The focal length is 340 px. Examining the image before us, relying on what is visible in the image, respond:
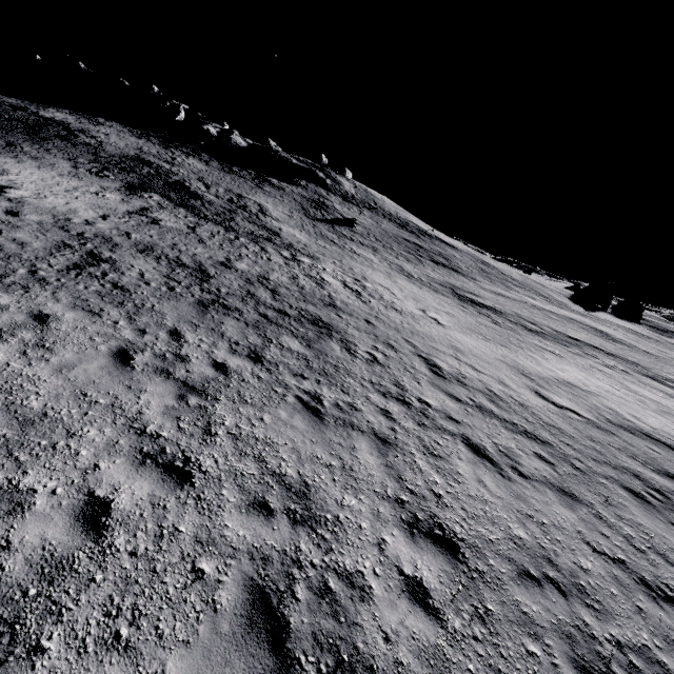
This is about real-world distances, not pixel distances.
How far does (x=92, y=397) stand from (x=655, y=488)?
13136 millimetres

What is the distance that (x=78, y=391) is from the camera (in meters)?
5.79

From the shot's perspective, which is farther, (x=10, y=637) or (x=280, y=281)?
(x=280, y=281)

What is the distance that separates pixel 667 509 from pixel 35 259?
18.5 m

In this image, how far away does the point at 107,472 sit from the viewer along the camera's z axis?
179 inches

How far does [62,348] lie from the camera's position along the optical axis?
267 inches

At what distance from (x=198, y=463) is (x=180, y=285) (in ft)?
28.0

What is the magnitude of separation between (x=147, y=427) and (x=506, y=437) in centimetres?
833

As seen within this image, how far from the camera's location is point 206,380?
7207 mm

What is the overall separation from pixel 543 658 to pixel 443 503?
2.16m

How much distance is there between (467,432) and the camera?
8.50 meters

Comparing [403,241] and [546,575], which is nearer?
[546,575]

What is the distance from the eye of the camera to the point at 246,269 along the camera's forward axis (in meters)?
16.5

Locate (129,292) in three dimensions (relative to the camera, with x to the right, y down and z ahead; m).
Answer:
(-6.31, -1.36, 10.22)

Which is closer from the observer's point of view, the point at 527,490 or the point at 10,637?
the point at 10,637

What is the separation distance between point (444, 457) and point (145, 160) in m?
39.8

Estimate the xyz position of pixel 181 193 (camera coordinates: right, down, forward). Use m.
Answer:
(-13.09, -12.12, 28.41)

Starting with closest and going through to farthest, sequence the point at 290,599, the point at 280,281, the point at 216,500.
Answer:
the point at 290,599 < the point at 216,500 < the point at 280,281

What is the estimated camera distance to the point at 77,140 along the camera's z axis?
3138cm

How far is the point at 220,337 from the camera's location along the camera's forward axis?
9.28m

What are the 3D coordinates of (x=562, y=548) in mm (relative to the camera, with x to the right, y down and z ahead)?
(3875, 3622, 5781)

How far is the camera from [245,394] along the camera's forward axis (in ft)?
23.5

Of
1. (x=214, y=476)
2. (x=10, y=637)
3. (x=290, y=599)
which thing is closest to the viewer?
(x=10, y=637)
